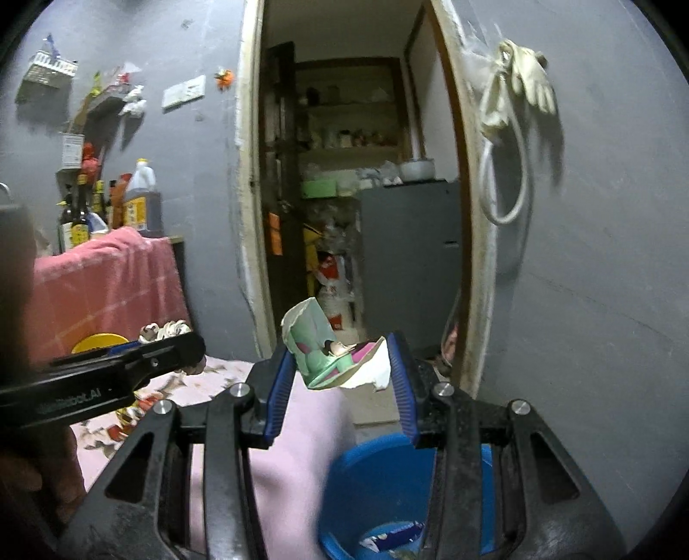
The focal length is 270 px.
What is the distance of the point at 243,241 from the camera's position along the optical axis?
2.424 ft

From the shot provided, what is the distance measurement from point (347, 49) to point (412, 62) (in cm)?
52.5

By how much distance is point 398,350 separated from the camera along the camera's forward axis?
0.337 feet

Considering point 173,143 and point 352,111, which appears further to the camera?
point 352,111

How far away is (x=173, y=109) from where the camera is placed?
632 millimetres

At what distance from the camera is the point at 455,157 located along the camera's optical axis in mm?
1168

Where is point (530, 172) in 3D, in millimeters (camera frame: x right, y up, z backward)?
(549, 290, -573)

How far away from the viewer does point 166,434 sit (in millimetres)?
51

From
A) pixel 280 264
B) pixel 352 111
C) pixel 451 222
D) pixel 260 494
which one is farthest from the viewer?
pixel 352 111

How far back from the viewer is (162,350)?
4.31 inches

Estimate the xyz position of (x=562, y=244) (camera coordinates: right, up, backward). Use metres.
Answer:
(0.562, 0.073, -0.488)

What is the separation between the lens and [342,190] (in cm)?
191.0

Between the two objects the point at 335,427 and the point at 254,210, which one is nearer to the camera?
the point at 335,427

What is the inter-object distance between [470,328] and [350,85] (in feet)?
6.46

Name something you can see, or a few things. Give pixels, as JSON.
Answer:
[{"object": "wrapper", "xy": [166, 330]}, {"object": "pink towel", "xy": [103, 280]}]

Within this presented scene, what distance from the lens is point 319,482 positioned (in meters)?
0.21

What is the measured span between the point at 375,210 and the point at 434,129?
0.83 meters

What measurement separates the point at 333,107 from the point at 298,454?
214.3cm
